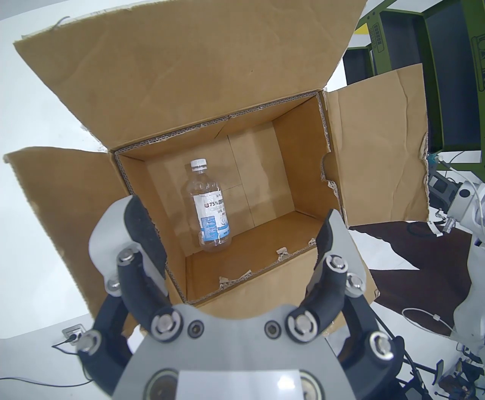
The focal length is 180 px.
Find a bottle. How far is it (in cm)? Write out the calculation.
Location: (214, 238)
Opposite edges: (197, 159), (218, 250)
Size in the image = sqrt((218 - 197)^2 + (250 - 159)^2) = 93 px
Actual size: about 18.4 cm
Distance from the camera = focal length * actual size / size in the image = 180 * 18.4 / 93 = 35.6 cm
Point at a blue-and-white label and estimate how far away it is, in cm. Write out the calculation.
Location: (209, 204)
Opposite edges: (207, 193), (217, 238)
Size in the image = sqrt((217 - 207)^2 + (238 - 193)^2) = 46 px
Actual size: about 8.9 cm
Distance from the camera = focal length * actual size / size in the image = 180 * 8.9 / 46 = 34.8 cm
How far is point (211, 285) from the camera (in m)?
0.284
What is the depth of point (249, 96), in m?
0.221
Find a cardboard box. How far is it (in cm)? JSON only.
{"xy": [171, 83], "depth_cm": 16.5}
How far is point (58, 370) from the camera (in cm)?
63.2
